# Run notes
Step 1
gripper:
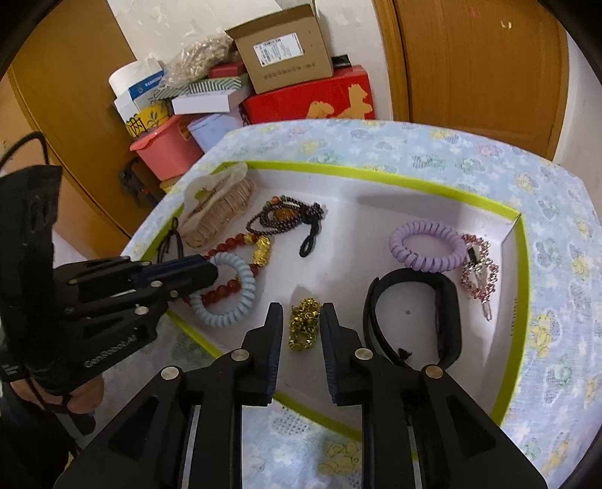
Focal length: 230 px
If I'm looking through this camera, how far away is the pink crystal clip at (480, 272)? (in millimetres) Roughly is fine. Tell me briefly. That's 111 millimeters.
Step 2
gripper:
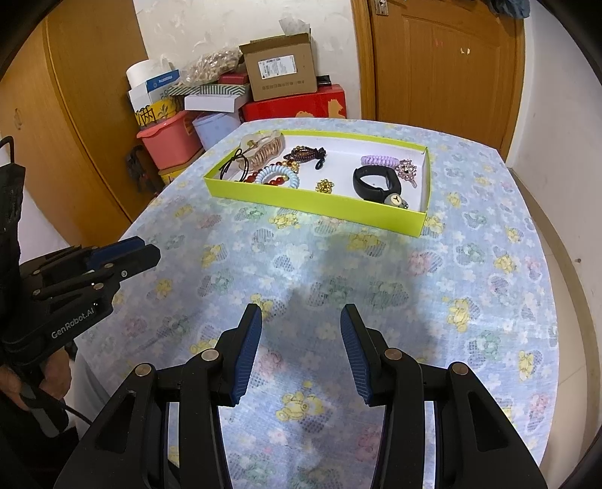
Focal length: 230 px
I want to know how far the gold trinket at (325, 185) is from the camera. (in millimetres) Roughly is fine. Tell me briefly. Depth: 274 millimeters.
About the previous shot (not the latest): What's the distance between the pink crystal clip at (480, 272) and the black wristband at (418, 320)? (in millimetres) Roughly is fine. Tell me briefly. About 51 millimeters apart.
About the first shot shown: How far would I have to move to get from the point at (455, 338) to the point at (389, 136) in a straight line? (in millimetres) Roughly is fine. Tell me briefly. Looks like 226 millimeters.
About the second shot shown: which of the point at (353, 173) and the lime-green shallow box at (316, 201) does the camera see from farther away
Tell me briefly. Looks like the point at (353, 173).
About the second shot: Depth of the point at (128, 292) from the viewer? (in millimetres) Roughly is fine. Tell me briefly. I'd say 222 millimeters.
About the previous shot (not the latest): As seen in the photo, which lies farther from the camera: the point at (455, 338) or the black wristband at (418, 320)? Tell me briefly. I'd go with the black wristband at (418, 320).
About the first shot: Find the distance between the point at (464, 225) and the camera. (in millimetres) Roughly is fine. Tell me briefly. About 131 millimeters from the camera.
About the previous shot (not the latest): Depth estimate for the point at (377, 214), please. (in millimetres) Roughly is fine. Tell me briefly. About 168 millimeters from the camera.
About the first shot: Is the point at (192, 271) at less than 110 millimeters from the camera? no
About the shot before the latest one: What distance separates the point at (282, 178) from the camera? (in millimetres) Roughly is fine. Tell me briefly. 202 millimeters from the camera.
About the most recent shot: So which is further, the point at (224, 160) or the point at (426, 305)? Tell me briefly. The point at (224, 160), I'd say.
